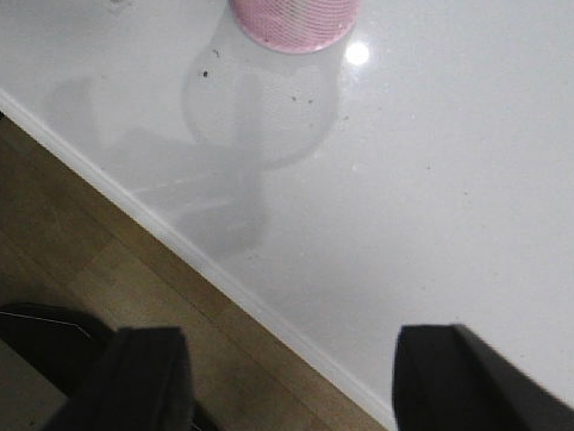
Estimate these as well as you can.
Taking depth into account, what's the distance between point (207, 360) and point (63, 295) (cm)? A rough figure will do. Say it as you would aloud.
Twenty-nine centimetres.
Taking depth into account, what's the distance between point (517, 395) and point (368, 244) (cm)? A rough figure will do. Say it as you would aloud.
Twenty-four centimetres.
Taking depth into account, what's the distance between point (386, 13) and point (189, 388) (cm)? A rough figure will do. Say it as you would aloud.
Thirty-one centimetres.
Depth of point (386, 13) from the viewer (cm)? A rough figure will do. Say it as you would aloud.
Thirty-seven centimetres.
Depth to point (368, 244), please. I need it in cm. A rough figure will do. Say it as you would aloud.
Thirty-three centimetres.
